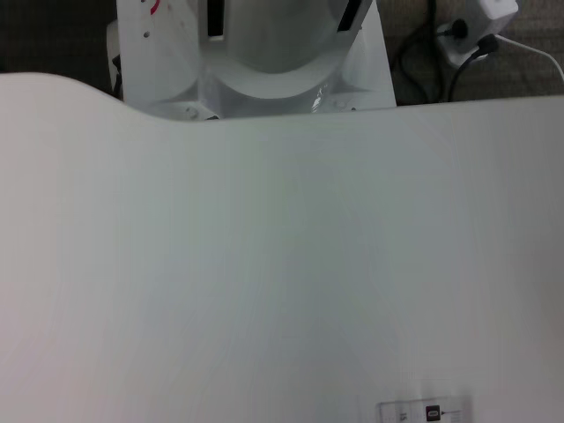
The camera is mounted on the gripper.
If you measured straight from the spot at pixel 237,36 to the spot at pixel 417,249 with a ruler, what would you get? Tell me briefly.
About 459 millimetres.

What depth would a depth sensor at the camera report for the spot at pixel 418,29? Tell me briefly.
Roughly 1156 millimetres.

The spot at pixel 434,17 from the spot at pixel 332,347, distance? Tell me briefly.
Roughly 1114 millimetres in a straight line.

